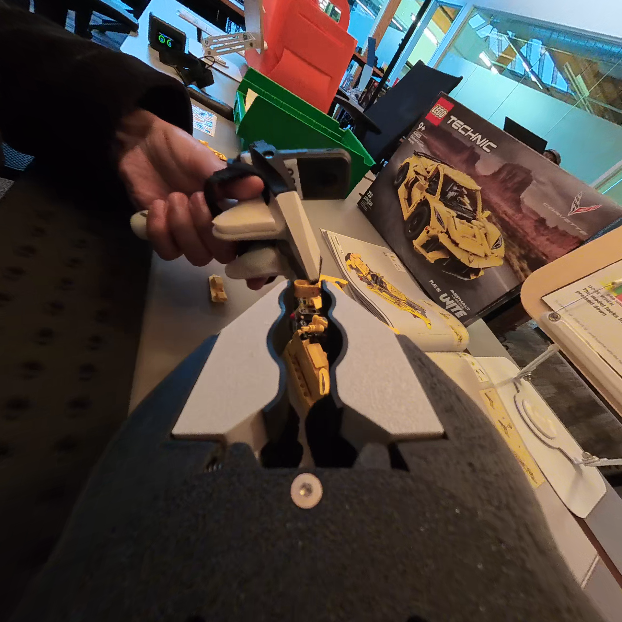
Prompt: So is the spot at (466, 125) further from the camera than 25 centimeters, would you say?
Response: yes

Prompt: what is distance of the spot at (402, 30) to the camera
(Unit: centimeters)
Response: approximately 455.7 centimeters

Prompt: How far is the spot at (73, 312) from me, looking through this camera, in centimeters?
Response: approximately 17.1 centimeters

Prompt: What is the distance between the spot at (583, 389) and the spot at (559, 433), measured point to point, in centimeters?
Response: approximately 338.4 centimeters

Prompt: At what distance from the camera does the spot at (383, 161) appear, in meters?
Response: approximately 1.298 meters

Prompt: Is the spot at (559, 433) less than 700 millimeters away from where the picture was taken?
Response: yes

